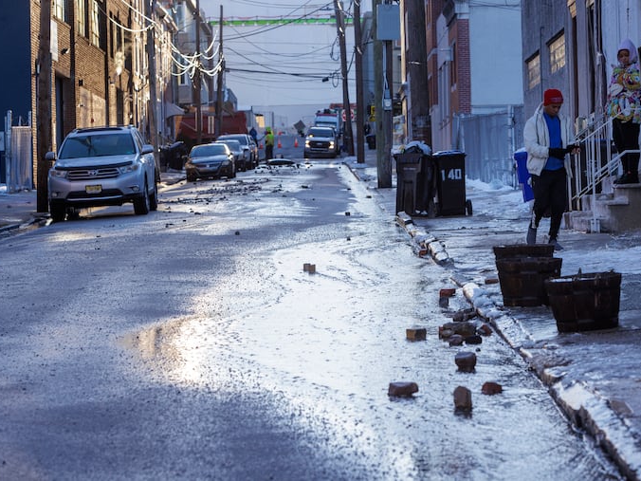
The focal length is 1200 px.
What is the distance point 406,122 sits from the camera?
65.7 m

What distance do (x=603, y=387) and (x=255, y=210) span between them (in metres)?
18.3

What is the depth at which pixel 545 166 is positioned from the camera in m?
13.2

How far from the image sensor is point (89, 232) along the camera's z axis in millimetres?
19101

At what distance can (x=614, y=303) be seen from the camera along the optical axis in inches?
317

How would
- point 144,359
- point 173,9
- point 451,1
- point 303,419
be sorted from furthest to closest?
1. point 173,9
2. point 451,1
3. point 144,359
4. point 303,419

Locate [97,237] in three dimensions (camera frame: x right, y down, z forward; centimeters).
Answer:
(-333, -4, 1796)

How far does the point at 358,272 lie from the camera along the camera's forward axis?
12981 millimetres

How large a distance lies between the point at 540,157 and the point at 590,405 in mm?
7512

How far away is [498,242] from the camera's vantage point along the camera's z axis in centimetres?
1550

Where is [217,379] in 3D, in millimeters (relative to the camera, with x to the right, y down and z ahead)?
(-612, 823, 7151)

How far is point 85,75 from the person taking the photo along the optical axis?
4487 cm

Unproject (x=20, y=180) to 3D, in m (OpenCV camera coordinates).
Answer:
(-8.37, -1.67, 33.59)

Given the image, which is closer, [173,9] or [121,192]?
[121,192]

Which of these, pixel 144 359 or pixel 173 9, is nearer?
pixel 144 359

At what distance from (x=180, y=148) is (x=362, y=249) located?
44338 mm

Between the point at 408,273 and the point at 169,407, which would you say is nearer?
the point at 169,407

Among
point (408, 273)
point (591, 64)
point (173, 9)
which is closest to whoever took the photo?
point (408, 273)

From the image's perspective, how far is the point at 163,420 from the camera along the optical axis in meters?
6.06

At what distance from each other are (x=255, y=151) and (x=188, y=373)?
5179 cm

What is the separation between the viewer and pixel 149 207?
80.8 ft

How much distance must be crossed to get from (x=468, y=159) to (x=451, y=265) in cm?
2470

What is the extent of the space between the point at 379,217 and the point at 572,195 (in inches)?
188
